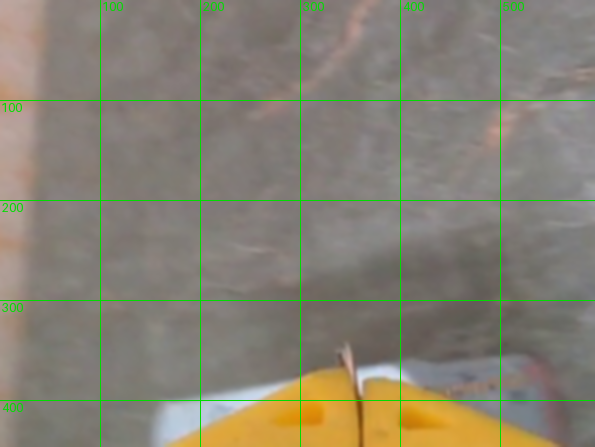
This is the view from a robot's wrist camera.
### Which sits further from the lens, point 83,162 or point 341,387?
Point 83,162

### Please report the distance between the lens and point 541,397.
30.5 cm

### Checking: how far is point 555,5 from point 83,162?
45.5 cm

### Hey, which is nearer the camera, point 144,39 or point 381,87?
Point 381,87

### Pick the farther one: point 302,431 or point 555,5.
Point 555,5

